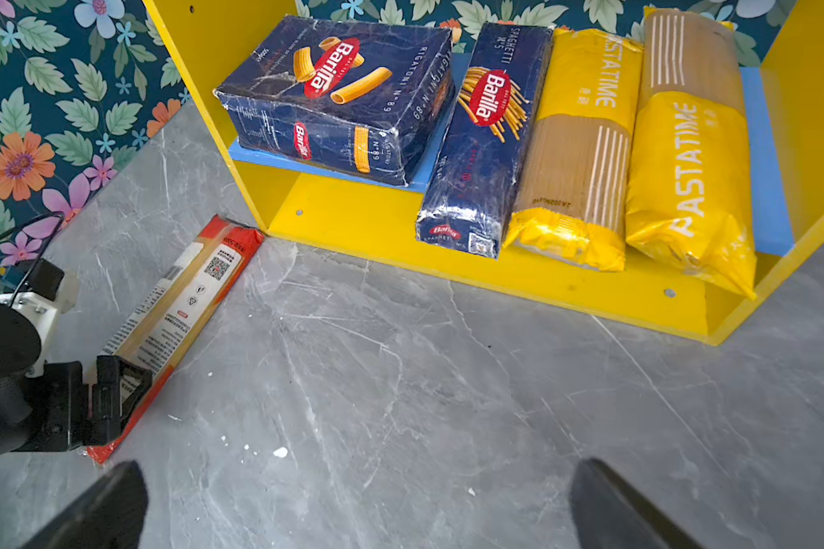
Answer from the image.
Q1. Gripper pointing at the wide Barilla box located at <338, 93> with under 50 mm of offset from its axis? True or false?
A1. True.

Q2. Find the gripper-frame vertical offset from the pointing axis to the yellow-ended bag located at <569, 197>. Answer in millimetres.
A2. 31 mm down.

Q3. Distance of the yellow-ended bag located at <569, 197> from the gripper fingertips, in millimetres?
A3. Roughly 277 mm.

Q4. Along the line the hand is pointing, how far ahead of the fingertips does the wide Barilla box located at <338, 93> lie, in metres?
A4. Roughly 0.341 m.

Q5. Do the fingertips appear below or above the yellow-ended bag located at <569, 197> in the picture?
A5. Below.

